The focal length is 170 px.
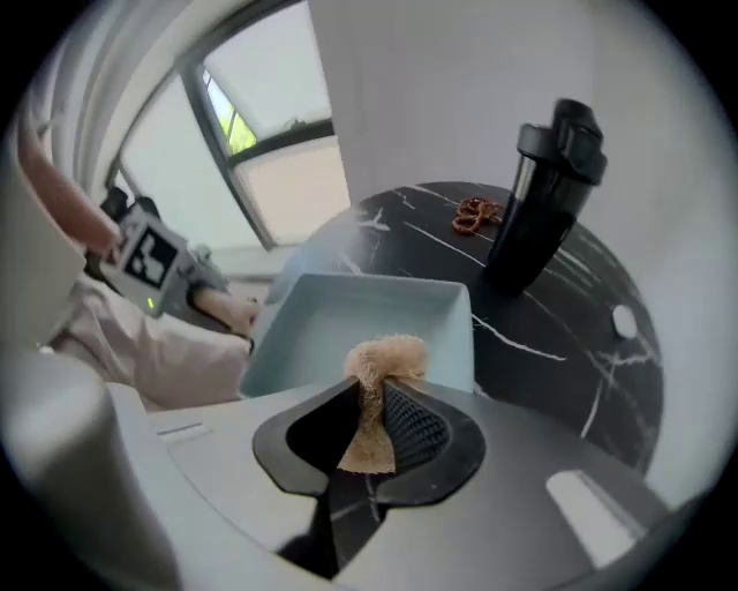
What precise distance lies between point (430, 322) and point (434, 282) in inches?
1.79

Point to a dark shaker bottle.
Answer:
(542, 197)

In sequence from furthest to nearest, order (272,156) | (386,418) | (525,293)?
1. (272,156)
2. (525,293)
3. (386,418)

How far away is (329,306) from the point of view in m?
0.22

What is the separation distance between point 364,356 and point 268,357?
0.406ft

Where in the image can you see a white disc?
(623,322)

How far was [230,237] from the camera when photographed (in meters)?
1.45

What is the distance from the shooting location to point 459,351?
14.7 centimetres

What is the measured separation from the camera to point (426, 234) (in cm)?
29.4

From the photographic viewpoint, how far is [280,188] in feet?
3.45

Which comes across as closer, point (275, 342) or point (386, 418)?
point (386, 418)

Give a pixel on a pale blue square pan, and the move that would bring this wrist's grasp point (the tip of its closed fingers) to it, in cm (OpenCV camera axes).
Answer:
(369, 329), offset (0.6, -1.2, 8.6)

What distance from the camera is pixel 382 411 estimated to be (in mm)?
98

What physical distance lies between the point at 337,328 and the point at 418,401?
141 millimetres

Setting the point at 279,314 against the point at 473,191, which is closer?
the point at 279,314

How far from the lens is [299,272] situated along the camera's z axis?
0.888 feet

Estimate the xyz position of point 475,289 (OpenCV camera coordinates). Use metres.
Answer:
(0.141, -0.005, 0.213)

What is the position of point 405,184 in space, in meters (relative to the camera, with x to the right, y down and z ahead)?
(0.149, -0.461, 0.663)

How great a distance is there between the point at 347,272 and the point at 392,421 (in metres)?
0.20

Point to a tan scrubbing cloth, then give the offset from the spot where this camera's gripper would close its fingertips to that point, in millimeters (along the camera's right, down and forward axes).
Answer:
(371, 364), offset (8, -10, -5)

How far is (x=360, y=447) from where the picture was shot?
3.79 inches
